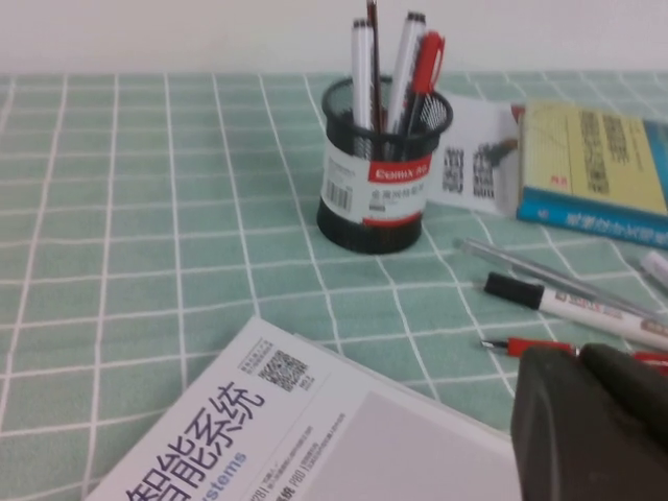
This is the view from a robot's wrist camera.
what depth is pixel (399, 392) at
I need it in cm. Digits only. 38.2
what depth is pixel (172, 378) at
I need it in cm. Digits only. 38.9
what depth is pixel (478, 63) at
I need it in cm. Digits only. 79.0
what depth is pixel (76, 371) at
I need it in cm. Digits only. 38.9
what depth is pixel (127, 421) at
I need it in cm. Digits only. 36.2
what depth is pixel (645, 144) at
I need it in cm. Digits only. 62.6
